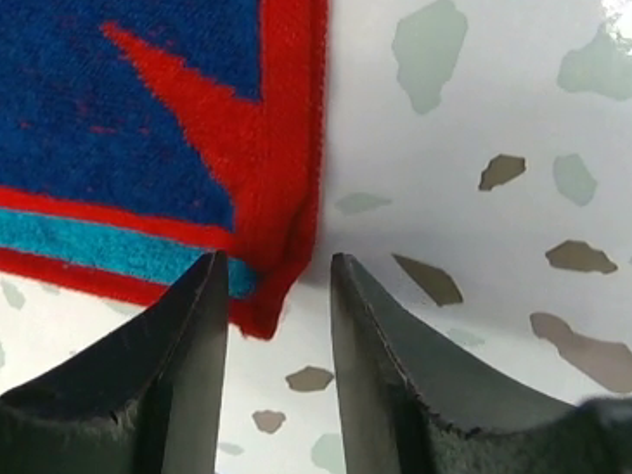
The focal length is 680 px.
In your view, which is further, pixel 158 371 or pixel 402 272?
pixel 402 272

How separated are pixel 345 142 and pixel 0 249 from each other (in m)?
0.097

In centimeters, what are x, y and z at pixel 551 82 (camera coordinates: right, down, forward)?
(4.2, -2.8, 12.2)

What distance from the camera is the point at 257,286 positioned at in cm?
15.7

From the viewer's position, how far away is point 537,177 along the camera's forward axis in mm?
133

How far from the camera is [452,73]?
0.126m

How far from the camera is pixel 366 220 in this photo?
0.149 metres

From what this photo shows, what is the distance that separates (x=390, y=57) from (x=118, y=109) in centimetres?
5.8

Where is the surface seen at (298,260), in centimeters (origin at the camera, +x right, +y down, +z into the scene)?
(-0.4, 0.5, 15.2)

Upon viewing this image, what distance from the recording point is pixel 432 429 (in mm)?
55

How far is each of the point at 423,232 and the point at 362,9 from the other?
0.162 feet

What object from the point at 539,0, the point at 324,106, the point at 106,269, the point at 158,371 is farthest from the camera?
the point at 106,269

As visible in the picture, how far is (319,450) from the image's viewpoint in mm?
196

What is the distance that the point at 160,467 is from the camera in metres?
0.073

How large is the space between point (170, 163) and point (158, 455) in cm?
8.3

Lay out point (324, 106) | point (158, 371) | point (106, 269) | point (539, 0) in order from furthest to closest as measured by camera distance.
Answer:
point (106, 269) > point (324, 106) > point (539, 0) > point (158, 371)

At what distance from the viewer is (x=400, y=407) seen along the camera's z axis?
0.232 feet

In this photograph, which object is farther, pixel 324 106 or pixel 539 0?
pixel 324 106

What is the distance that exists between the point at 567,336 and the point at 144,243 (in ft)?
0.320

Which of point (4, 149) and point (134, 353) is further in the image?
point (4, 149)

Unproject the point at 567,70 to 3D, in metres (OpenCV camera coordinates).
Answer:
(0.044, -0.030, 0.120)

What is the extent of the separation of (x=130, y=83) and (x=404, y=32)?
0.184 feet

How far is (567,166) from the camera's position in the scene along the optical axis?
0.428 feet
